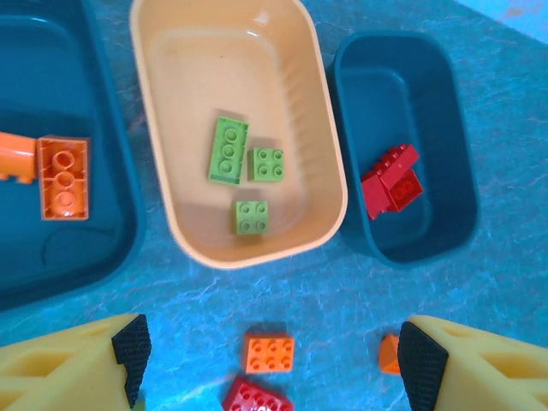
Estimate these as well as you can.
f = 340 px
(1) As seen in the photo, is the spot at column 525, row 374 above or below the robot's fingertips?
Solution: below
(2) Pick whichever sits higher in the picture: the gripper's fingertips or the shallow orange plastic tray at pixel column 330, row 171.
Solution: the shallow orange plastic tray at pixel column 330, row 171
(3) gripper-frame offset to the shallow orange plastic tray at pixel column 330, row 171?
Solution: right: 5.4 cm; down: 4.0 cm; forward: 24.1 cm
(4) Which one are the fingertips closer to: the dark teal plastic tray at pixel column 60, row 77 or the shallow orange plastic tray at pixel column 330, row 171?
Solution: the shallow orange plastic tray
